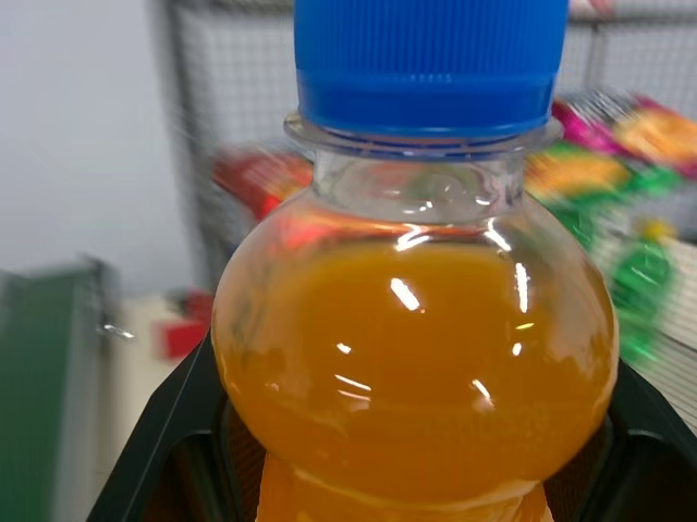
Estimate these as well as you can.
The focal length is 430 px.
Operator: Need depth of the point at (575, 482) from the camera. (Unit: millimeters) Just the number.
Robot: 67
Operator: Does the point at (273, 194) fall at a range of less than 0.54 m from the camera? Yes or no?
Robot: Yes
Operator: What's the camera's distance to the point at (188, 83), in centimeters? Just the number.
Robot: 33.2
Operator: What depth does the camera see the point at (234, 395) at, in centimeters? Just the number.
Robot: 6.5
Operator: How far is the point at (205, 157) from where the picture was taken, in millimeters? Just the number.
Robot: 353
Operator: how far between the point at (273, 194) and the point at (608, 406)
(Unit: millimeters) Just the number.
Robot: 236
